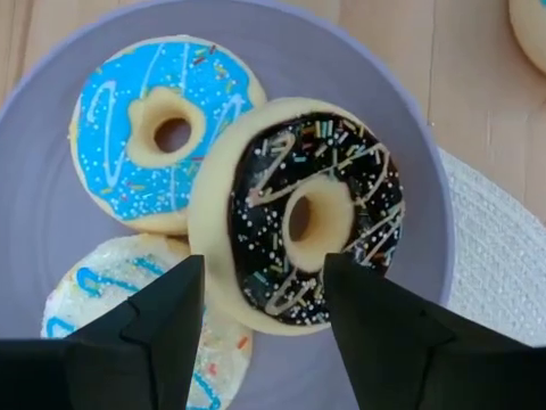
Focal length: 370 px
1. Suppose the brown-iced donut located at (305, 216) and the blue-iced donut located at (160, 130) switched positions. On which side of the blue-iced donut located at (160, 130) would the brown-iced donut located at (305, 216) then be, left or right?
left
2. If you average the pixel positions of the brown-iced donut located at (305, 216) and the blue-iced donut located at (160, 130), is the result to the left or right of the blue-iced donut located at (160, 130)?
right
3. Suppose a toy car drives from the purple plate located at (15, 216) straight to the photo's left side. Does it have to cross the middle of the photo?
no
